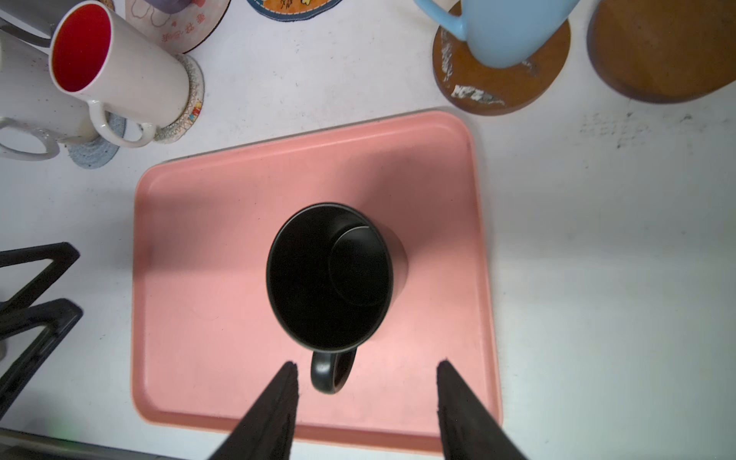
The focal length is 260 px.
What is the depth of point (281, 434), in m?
0.079
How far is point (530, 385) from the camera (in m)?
0.208
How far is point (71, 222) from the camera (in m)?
0.350
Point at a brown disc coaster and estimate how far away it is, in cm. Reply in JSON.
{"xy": [484, 90], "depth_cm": 22.2}
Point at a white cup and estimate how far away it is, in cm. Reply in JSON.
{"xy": [108, 68], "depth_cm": 23.1}
